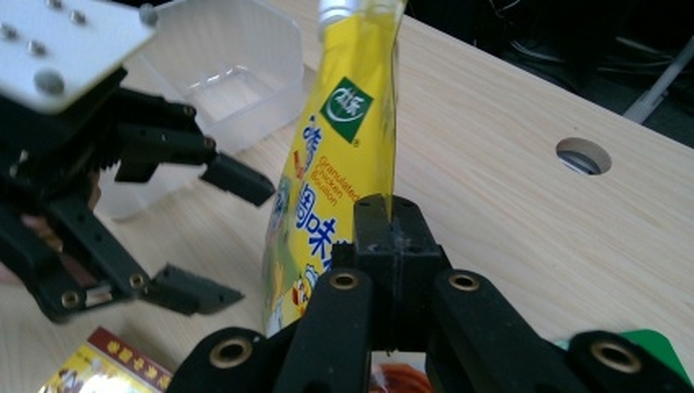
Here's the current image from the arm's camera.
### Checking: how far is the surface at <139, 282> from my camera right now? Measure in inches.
The depth is 5.9 inches.

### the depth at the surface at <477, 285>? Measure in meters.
It's 0.068 meters away.

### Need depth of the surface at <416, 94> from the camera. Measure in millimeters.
The depth is 405 millimeters.

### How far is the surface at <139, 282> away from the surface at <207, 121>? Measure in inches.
Looks like 10.5 inches.

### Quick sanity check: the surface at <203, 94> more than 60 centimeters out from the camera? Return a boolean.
False

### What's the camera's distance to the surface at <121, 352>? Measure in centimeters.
Roughly 21.7 centimeters.

